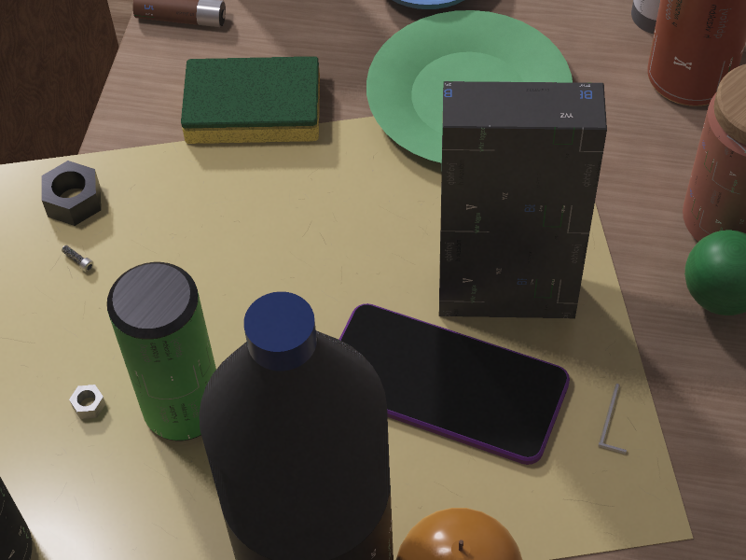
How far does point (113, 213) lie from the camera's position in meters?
1.022

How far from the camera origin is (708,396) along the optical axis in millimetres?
926

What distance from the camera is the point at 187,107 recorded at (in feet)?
3.422

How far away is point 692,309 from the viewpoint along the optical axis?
0.964m

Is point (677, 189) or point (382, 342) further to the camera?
point (677, 189)

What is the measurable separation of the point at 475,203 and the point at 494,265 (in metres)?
0.068

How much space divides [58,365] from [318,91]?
283 millimetres

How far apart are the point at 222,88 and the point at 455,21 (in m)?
0.191

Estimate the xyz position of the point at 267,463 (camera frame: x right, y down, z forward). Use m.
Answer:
(-0.047, 0.082, 0.631)

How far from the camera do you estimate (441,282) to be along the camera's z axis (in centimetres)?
93.0

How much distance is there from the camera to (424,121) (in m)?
1.056

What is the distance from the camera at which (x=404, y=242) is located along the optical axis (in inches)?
39.38

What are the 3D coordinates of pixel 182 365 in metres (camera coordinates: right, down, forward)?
(-0.113, 0.051, 0.841)

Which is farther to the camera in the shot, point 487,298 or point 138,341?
point 487,298

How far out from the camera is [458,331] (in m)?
0.958

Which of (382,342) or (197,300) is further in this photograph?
(382,342)

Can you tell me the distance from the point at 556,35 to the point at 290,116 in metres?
0.227
